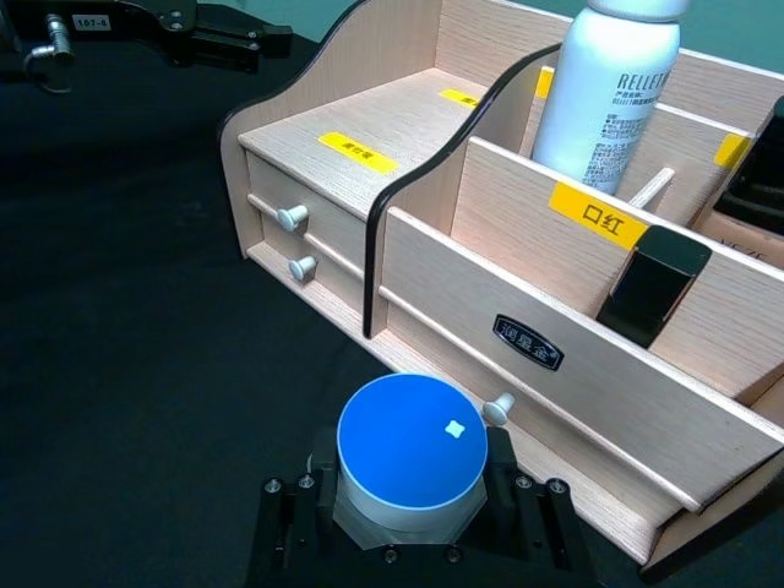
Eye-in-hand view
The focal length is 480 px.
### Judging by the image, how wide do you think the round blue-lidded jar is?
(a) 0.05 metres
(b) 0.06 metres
a

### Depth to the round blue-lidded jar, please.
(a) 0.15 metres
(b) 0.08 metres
a

